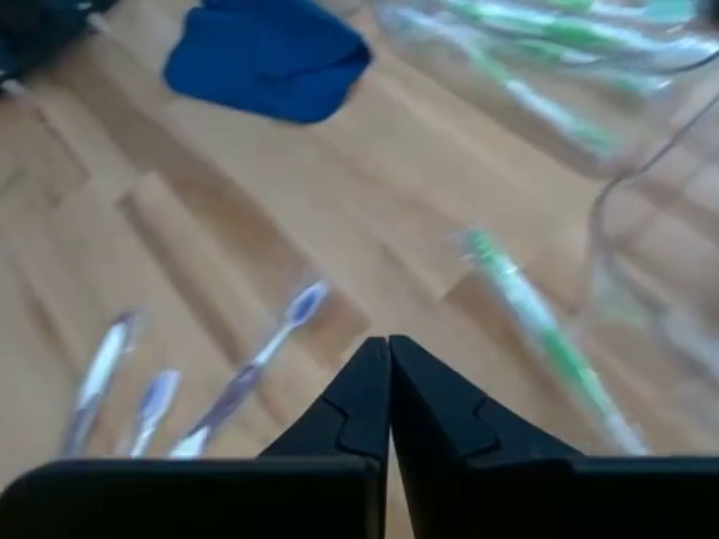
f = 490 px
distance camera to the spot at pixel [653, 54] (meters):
0.321
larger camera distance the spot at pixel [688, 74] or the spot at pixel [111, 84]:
spot at pixel [111, 84]
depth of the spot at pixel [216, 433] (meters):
0.302
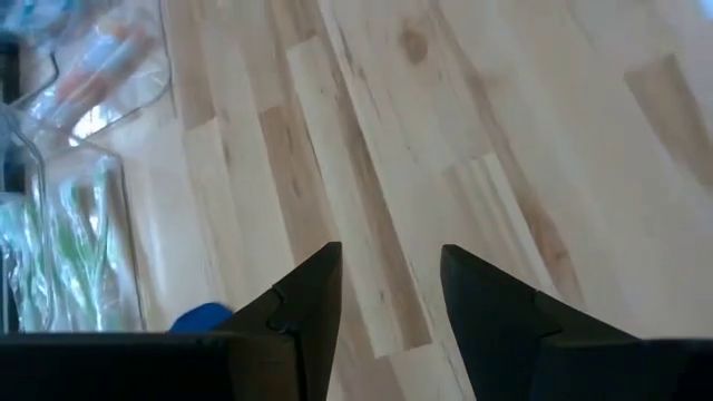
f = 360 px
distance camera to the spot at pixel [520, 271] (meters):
0.247
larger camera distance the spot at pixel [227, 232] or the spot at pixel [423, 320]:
spot at pixel [227, 232]
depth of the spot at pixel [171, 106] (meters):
0.374
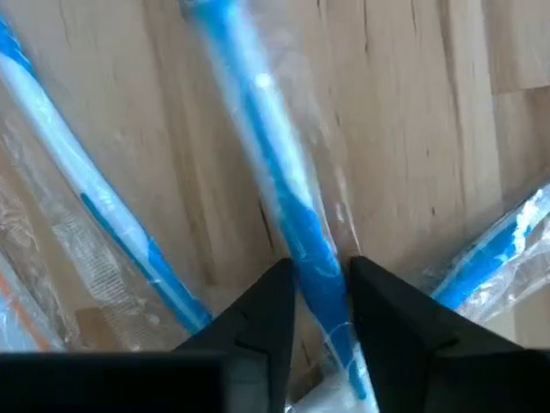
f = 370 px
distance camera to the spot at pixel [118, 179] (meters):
0.105
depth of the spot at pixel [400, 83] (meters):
0.103
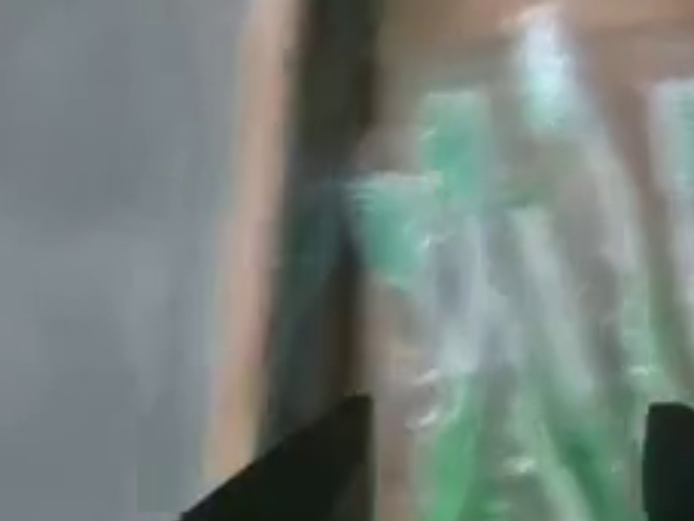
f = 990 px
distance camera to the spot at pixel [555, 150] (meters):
0.239
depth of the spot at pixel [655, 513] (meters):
0.098
